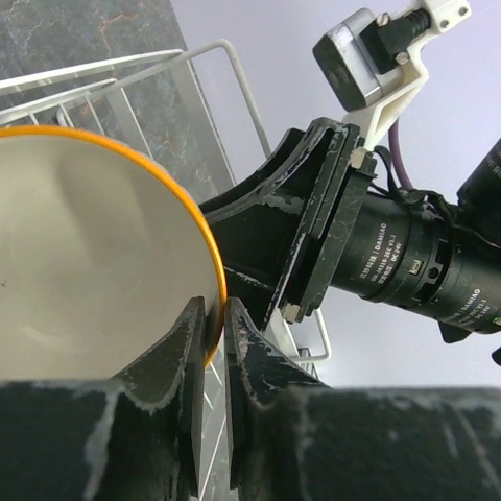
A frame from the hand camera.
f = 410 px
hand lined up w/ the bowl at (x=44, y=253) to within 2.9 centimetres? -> No
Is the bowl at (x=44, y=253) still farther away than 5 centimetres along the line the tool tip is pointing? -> No
